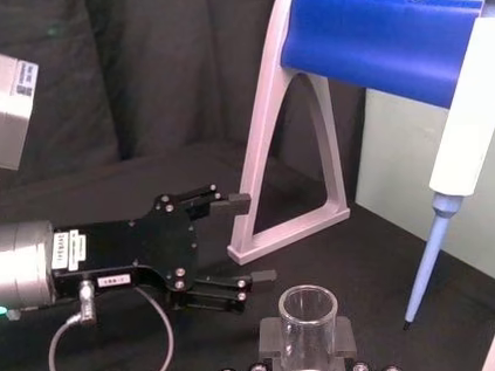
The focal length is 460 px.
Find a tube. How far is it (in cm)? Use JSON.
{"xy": [307, 306], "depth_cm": 14.8}
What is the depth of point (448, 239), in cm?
89.0
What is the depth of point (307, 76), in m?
0.466
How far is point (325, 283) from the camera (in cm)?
47.2
